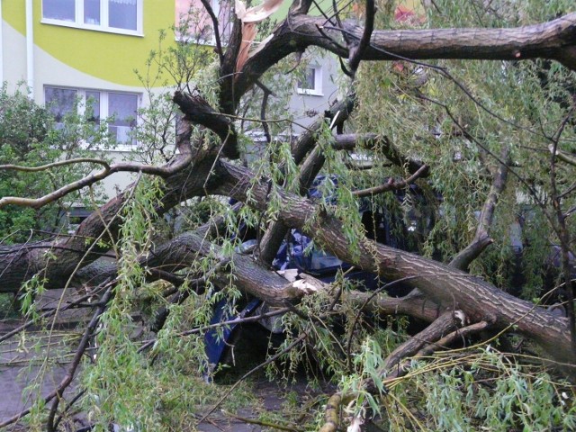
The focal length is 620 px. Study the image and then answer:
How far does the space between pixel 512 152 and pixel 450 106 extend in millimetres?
770

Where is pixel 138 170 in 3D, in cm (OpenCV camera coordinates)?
(-106, -32, 435)

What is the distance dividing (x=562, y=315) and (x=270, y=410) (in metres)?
2.57

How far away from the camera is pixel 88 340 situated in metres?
4.16

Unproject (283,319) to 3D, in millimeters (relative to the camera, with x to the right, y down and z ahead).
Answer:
(-33, 843, 4992)

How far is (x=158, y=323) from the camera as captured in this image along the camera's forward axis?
18.0 ft

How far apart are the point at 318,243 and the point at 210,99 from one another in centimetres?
151

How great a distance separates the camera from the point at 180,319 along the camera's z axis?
4.30 m

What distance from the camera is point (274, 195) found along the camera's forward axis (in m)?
4.19

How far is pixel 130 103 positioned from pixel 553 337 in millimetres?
13700

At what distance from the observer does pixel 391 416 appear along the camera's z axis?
126 inches

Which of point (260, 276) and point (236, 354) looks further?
point (236, 354)

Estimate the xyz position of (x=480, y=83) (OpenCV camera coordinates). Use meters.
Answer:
(1.81, -1.25, 5.80)

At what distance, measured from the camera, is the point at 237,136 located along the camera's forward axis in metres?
5.20

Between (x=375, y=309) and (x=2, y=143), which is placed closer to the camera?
(x=375, y=309)

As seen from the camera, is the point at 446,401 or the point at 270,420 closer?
the point at 446,401

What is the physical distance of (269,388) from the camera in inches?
258

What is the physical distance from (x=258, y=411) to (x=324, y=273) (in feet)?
6.10

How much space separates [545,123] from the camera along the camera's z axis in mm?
5773

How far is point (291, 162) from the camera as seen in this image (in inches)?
160

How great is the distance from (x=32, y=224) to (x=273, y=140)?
740 centimetres

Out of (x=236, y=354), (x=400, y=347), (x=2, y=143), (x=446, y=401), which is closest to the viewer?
(x=446, y=401)

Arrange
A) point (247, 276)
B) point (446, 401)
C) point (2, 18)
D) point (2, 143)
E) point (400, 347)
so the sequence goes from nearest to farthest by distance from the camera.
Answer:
point (446, 401) < point (400, 347) < point (247, 276) < point (2, 143) < point (2, 18)
